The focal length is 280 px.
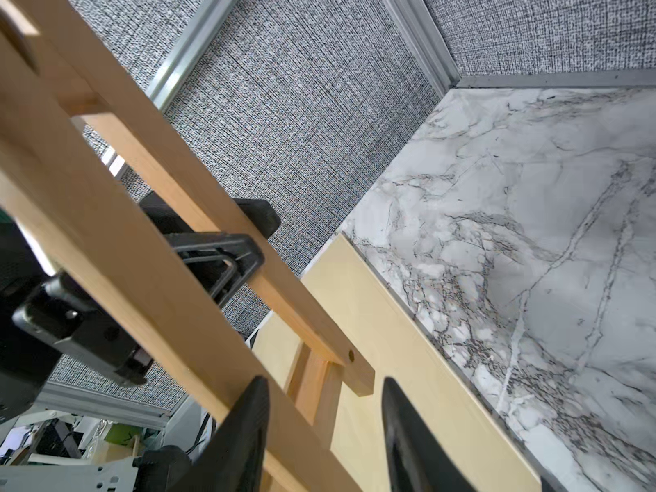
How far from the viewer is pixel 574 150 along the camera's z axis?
1.088 ft

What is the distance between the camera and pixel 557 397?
0.786 feet

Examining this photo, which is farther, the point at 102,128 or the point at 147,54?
the point at 147,54

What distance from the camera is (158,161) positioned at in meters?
0.12

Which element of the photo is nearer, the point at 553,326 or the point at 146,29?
the point at 553,326

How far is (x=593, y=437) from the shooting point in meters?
0.22

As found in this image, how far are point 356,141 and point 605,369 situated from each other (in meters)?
0.49

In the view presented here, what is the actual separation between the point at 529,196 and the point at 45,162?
1.393 ft

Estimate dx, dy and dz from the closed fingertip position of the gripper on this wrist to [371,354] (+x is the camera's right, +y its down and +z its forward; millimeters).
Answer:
(62, 93, 297)

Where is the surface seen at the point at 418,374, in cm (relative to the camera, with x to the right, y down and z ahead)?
(10.7, 14.2, 33.2)

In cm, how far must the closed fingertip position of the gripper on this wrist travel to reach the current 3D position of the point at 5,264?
19.1

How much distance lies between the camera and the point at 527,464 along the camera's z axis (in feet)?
0.77

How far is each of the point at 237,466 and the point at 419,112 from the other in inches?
25.87

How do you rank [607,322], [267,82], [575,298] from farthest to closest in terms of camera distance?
1. [267,82]
2. [575,298]
3. [607,322]

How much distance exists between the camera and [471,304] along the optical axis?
12.97 inches

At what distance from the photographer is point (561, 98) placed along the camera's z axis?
37.8 cm

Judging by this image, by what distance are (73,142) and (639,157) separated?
44.1cm

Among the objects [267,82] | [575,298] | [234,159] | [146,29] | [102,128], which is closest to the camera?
[102,128]

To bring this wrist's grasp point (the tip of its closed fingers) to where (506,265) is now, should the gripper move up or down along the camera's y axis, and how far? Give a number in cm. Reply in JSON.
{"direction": "up", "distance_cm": 2.7}

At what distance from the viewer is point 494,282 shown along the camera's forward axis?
32.2cm

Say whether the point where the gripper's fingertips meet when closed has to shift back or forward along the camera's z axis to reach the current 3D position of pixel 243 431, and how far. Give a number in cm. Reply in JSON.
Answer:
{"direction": "back", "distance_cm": 2.4}

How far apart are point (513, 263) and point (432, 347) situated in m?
0.13

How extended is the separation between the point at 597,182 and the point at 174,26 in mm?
592

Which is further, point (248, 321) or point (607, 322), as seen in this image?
point (248, 321)

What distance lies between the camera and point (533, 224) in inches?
12.74

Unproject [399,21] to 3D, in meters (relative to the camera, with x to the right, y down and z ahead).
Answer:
(0.130, -0.381, 0.493)

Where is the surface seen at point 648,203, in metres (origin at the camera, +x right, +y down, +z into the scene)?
(0.295, -0.037, 0.259)
